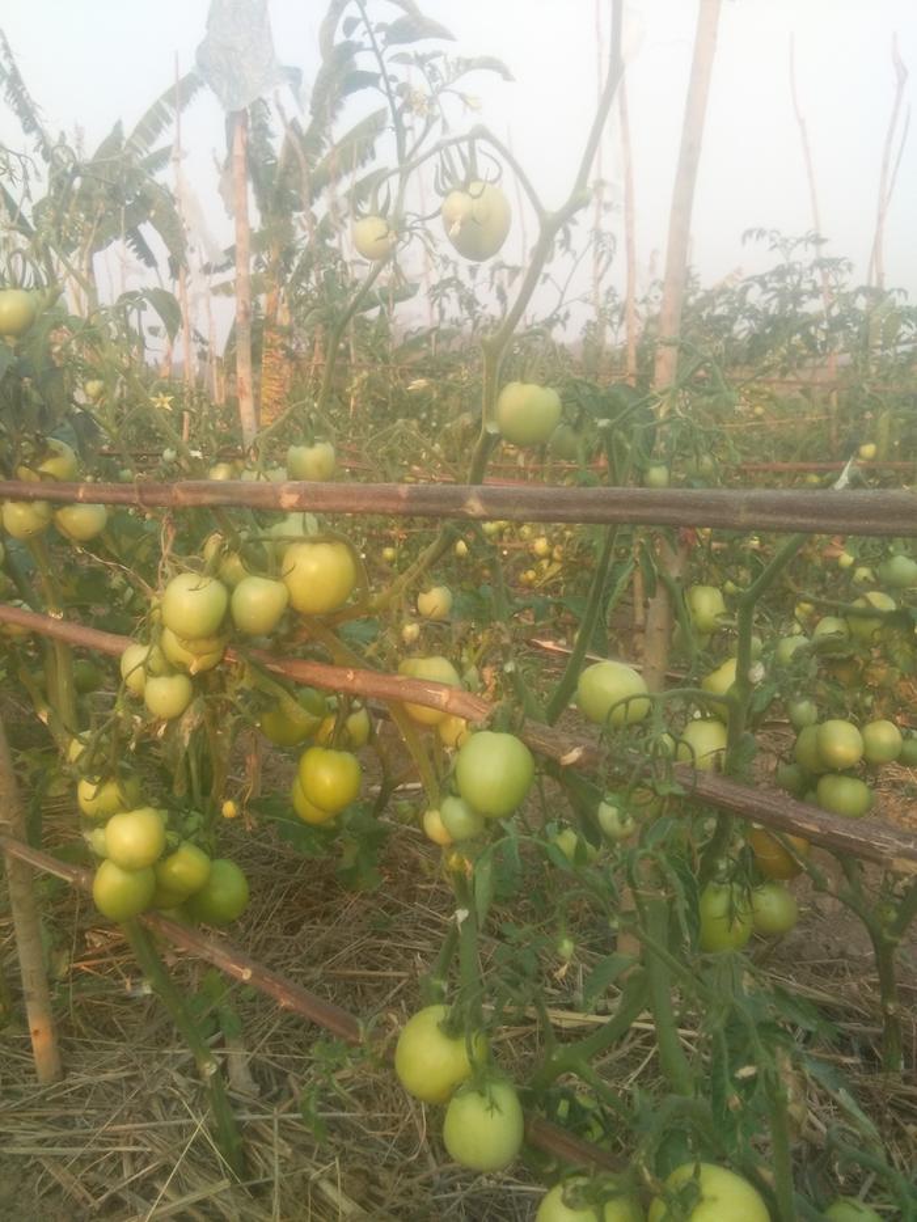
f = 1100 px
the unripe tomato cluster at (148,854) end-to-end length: 18 centimetres
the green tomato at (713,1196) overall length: 6 centimetres
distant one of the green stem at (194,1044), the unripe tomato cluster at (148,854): The green stem
